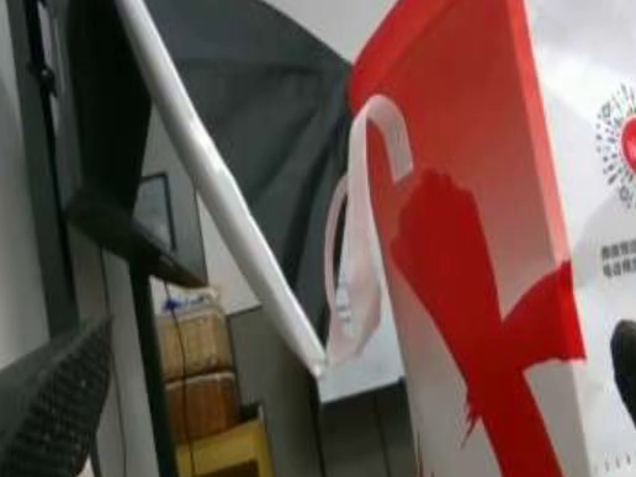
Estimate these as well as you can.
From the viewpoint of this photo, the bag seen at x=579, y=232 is 27.3 centimetres away.
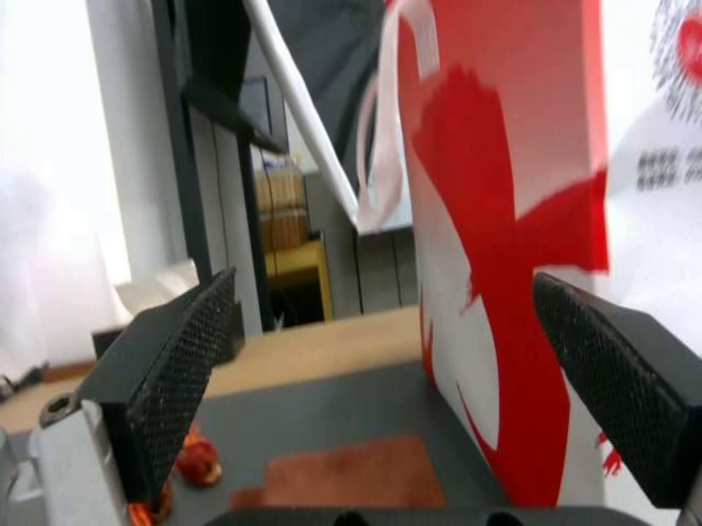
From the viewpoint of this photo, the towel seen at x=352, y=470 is 28.5 centimetres away.
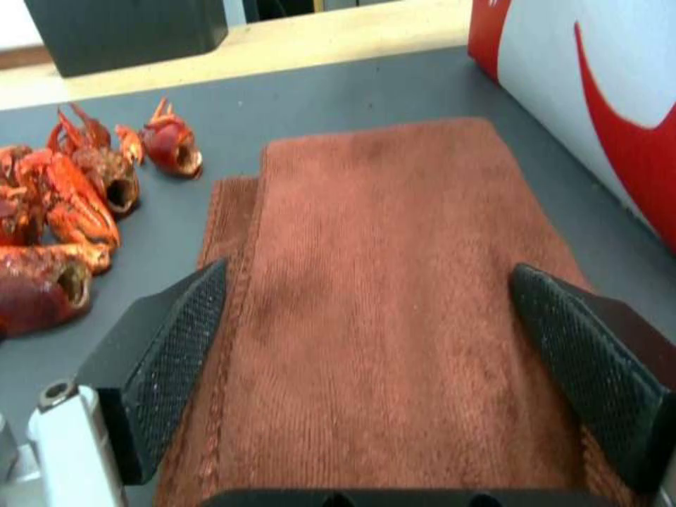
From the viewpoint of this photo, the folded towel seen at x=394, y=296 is 12.2 centimetres away.
